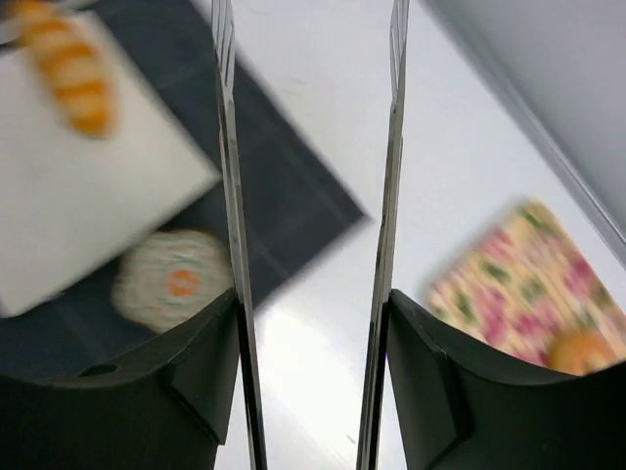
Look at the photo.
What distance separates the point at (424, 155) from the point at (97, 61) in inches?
13.9 inches
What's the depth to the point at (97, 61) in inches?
It's 13.6 inches away.
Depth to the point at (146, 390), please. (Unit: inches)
Maybe 2.5 inches.
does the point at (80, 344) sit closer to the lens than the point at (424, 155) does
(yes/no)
Yes.
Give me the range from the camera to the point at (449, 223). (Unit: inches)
Depth: 17.8 inches.
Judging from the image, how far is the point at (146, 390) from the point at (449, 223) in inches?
Roughly 17.0 inches.
